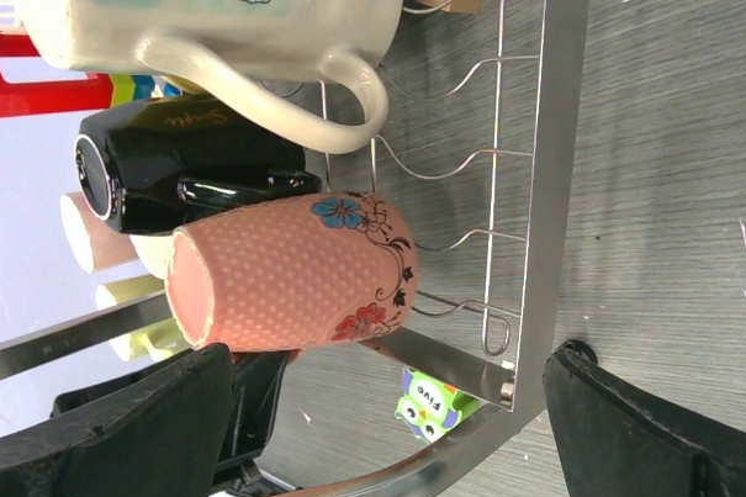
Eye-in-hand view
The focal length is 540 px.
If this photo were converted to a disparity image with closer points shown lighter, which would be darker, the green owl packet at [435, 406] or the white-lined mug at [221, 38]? The green owl packet
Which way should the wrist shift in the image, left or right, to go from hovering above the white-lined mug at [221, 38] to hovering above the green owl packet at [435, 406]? Right
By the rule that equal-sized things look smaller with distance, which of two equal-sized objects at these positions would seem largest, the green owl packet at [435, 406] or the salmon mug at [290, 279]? The salmon mug
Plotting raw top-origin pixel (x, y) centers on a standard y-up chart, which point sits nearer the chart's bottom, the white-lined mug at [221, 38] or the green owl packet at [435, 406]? The white-lined mug
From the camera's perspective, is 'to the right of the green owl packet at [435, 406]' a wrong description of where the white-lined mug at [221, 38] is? Yes
